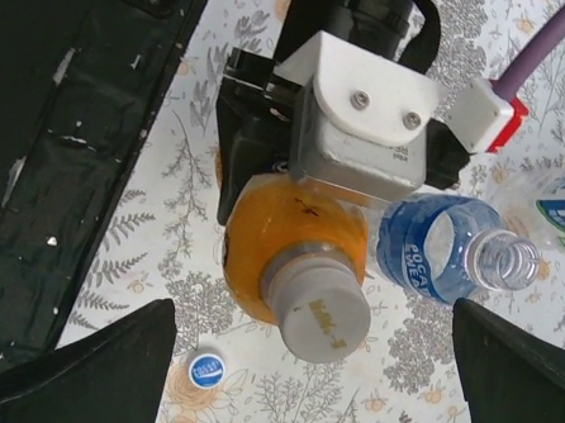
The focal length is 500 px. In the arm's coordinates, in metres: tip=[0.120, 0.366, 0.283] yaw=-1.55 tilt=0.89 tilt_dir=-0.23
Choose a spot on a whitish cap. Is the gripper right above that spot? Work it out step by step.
Whitish cap: pixel (319, 315)
Spot straight below the gripper: (307, 309)
Error right in the image ≈ 0.004 m
Error up in the image ≈ -0.002 m
Image right, in the arm's axes = (cos(yaw), sin(yaw)) = (cos(-1.55), sin(-1.55)) = (0.021, -1.000)
Image up, in the arm's axes = (-sin(yaw), cos(yaw)) = (1.000, 0.021)
Move = error right * image right + error up * image up = 0.004 * (0.021, -1.000) + (-0.002) * (1.000, 0.021) = (-0.002, -0.004) m
Target = tip + move = (0.120, 0.366) + (-0.002, -0.004) = (0.118, 0.362) m
Length of the move = sqrt((-0.002)^2 + (-0.004)^2) = 0.004 m
Lined up (within 0.02 m)? 0.004 < 0.02, so yes
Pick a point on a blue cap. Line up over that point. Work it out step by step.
Blue cap: pixel (205, 370)
Spot straight below the gripper: (307, 309)
Error right in the image ≈ -0.012 m
Error up in the image ≈ -0.083 m
Image right, in the arm's axes = (cos(yaw), sin(yaw)) = (cos(-1.55), sin(-1.55)) = (0.021, -1.000)
Image up, in the arm's axes = (-sin(yaw), cos(yaw)) = (1.000, 0.021)
Move = error right * image right + error up * image up = -0.012 * (0.021, -1.000) + (-0.083) * (1.000, 0.021) = (-0.083, 0.010) m
Target = tip + move = (0.120, 0.366) + (-0.083, 0.010) = (0.037, 0.376) m
Length of the move = sqrt((-0.083)^2 + 0.010^2) = 0.084 m
Lined up already (within 0.02 m)? 0.084 >= 0.02, so no
